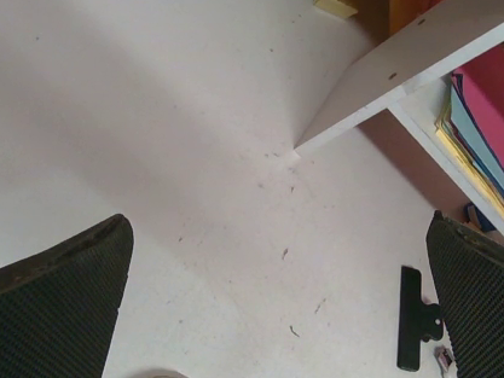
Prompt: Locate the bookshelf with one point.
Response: column 428, row 35

